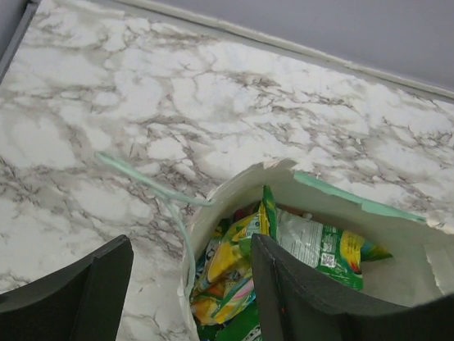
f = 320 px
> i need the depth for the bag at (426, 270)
286 millimetres.
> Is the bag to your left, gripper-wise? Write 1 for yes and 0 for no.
0
